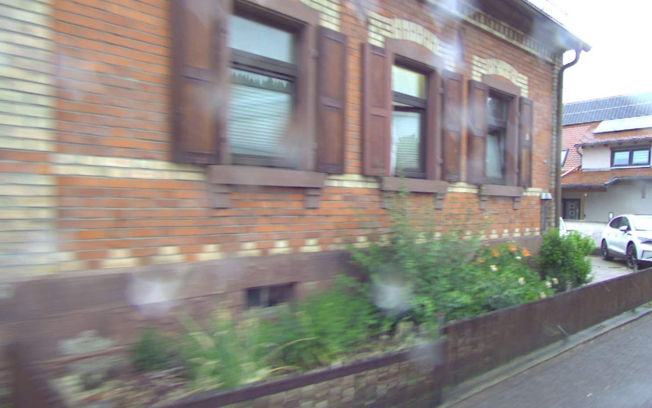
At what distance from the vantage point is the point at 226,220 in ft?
13.8

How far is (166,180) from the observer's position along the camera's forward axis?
3838mm

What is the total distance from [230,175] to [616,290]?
4.96m

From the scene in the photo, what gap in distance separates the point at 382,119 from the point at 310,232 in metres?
1.68

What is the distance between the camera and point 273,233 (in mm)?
4522

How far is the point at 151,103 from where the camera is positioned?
3729mm

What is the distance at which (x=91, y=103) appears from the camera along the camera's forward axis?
349 cm

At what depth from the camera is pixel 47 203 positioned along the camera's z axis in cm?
327

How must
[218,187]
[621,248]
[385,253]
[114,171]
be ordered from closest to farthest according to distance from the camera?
1. [114,171]
2. [218,187]
3. [385,253]
4. [621,248]

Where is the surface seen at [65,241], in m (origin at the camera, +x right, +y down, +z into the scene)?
(-1.95, 0.27, 3.36)

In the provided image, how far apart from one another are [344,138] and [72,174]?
2.76 metres

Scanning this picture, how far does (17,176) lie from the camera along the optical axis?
10.3 ft

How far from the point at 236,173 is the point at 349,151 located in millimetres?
1548

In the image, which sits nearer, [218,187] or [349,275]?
[218,187]

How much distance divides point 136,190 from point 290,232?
1585mm

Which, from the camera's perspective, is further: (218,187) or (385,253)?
(385,253)

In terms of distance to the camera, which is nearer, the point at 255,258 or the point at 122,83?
the point at 122,83

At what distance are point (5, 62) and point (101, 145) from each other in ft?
2.54

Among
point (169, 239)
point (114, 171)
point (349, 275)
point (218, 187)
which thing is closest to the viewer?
point (114, 171)

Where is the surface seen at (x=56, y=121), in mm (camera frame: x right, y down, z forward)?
(-1981, -582, 3321)

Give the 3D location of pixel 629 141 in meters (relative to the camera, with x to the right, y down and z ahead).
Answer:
(15.27, -3.04, 21.76)

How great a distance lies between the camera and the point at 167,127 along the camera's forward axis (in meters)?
3.83

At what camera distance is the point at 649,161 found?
21171mm
